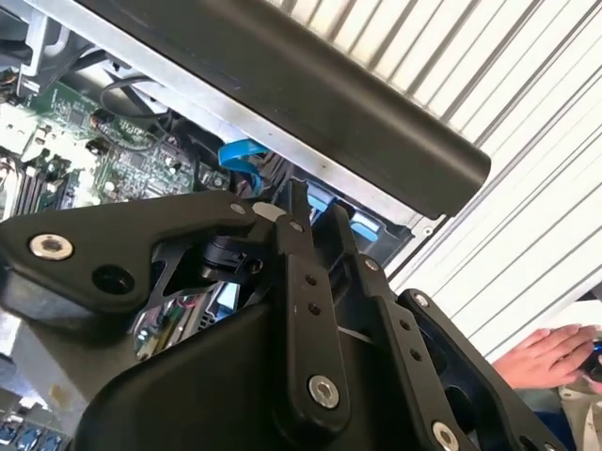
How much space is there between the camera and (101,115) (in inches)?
12.24

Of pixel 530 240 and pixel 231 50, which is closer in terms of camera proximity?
pixel 231 50

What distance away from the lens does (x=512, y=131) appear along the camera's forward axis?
1.044 ft

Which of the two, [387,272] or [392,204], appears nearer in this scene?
[392,204]

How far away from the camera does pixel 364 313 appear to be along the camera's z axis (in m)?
0.103

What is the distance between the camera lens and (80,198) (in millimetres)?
362

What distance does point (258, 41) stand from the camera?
14.9cm

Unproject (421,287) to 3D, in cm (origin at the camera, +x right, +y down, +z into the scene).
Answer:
(13.4, 6.9, 40.6)

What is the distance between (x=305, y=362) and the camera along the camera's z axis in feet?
0.227

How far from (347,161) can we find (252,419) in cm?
12.7

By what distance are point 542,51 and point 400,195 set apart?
21.5 centimetres

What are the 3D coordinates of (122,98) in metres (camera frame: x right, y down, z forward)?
(-0.154, -0.110, 0.323)

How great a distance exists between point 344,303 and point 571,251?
1.185 ft

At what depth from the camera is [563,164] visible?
328mm

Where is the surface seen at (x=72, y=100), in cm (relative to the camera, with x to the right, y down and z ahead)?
(-19.5, -10.7, 31.7)

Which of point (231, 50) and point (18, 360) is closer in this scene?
point (18, 360)

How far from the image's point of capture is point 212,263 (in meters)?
0.108

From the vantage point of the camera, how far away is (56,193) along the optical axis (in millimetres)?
348

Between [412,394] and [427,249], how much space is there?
0.327 m

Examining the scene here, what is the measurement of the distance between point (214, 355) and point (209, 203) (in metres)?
0.051

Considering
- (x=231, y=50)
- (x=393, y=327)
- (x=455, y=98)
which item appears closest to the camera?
(x=393, y=327)

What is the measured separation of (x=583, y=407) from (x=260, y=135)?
888mm

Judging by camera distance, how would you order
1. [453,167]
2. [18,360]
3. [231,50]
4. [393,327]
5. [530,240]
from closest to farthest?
[18,360] → [393,327] → [231,50] → [453,167] → [530,240]
